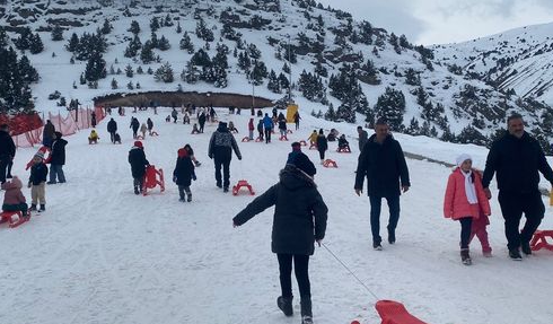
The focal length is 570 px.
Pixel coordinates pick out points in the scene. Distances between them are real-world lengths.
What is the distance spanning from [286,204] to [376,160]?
3.24m

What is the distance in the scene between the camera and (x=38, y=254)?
8.44m

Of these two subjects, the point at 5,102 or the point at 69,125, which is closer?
the point at 69,125

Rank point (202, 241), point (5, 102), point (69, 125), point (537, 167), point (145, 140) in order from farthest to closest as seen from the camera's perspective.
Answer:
point (5, 102) > point (69, 125) > point (145, 140) > point (202, 241) > point (537, 167)

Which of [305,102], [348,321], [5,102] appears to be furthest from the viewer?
[305,102]

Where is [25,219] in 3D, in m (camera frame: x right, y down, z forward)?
(-4.64, 1.07, 10.90)

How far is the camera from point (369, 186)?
8.22 meters

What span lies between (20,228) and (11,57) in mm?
72825

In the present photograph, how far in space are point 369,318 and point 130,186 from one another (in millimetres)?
11680

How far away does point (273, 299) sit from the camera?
239 inches

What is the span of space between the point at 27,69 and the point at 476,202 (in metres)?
81.5

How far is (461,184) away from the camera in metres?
7.36

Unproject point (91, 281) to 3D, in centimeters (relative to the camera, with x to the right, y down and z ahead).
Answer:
(-220, 143, 701)

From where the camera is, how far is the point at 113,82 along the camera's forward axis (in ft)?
263

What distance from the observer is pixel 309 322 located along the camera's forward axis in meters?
5.09

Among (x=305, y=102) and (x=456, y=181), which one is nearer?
(x=456, y=181)

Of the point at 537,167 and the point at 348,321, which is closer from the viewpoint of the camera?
the point at 348,321

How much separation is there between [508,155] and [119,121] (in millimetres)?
42480

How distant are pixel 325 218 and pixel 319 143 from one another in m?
16.5

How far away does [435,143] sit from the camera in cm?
2666

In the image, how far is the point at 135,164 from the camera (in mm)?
14678

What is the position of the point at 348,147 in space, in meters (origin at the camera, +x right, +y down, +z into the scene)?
(3.19, -0.65, 25.41)

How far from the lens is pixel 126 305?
608 centimetres
